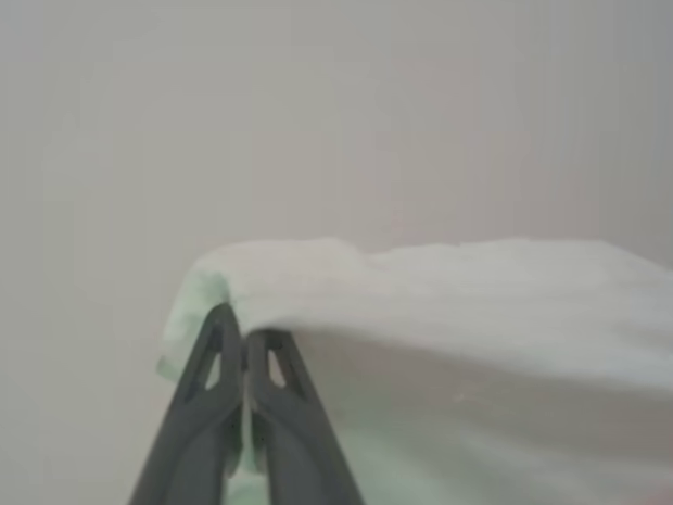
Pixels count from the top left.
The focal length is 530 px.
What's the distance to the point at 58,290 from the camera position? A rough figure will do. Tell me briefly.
13 in from the camera.
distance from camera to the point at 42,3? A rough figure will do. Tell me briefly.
Around 12 in.
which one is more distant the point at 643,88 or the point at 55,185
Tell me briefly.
The point at 643,88.
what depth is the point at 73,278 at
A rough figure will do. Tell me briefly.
Roughly 13 in from the viewpoint.
